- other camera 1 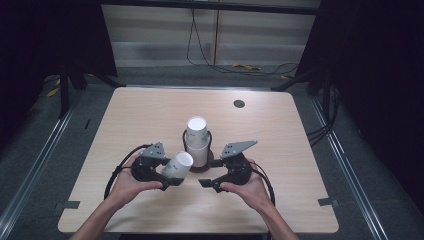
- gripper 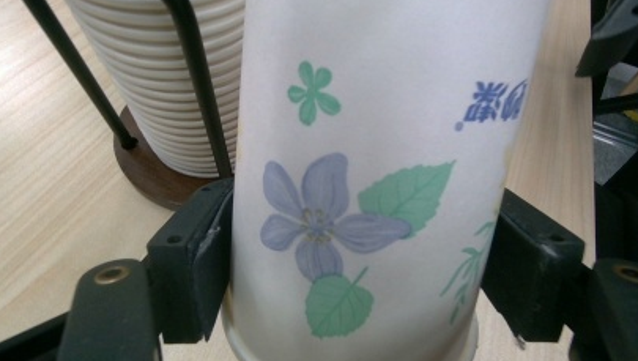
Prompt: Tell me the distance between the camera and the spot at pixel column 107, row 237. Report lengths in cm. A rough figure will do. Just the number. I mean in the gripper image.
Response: 17

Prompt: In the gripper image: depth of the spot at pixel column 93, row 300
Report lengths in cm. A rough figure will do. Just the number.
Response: 5

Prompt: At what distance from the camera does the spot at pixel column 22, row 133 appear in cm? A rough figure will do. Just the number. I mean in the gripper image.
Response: 19

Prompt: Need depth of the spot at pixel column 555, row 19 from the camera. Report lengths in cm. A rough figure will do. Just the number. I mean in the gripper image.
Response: 34

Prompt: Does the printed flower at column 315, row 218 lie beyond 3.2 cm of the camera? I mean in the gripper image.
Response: Yes.

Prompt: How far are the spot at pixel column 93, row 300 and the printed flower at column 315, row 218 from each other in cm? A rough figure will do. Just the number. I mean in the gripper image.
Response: 4

